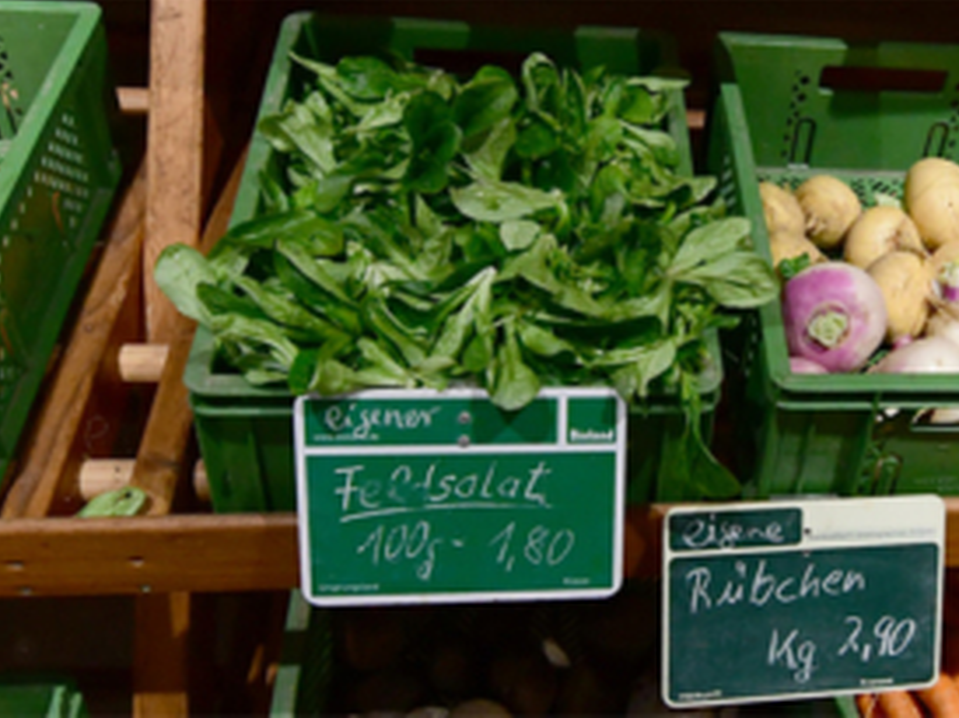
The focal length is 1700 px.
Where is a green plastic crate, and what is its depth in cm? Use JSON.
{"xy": [267, 411], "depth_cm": 120.3}
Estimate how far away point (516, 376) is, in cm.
117.1
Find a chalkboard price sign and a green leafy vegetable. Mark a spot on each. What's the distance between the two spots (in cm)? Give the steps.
Chalkboard price sign: at (460, 495), depth ~ 120.8 cm
Green leafy vegetable: at (477, 239), depth ~ 132.1 cm
Difference across the image ~ 18.9 cm
Depth difference = 132.1 - 120.8 = 11.3 cm
Straight-line distance = sqrt(difference across the image**2 + depth difference**2) = sqrt(18.9**2 + 11.3**2) = 22.0 cm
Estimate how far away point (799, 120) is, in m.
1.825
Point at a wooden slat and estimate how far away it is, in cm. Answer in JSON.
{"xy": [82, 369], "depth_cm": 152.9}
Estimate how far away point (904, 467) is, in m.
1.351
